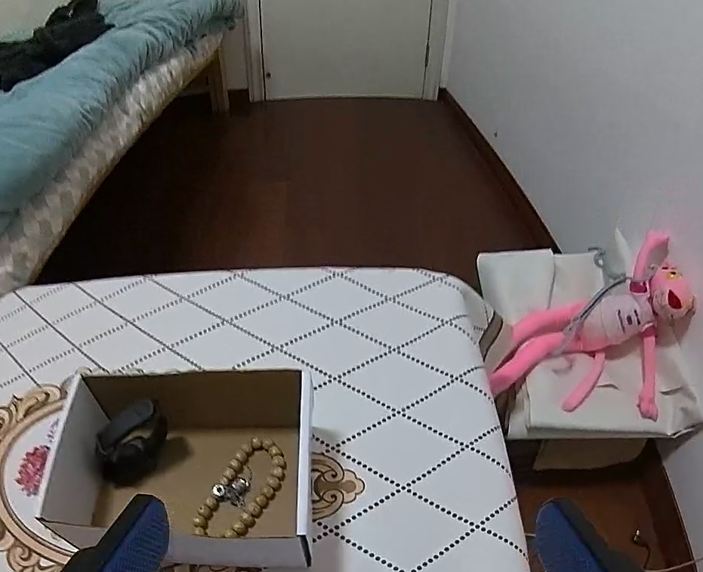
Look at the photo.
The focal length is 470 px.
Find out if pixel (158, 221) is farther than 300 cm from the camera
No

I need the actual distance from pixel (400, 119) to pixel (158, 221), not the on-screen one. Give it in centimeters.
116.6 cm

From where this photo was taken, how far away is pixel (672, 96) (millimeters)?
637 mm

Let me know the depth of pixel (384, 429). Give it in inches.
13.7 in

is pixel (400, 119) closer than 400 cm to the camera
Yes

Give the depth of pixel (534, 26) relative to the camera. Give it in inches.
44.5 in

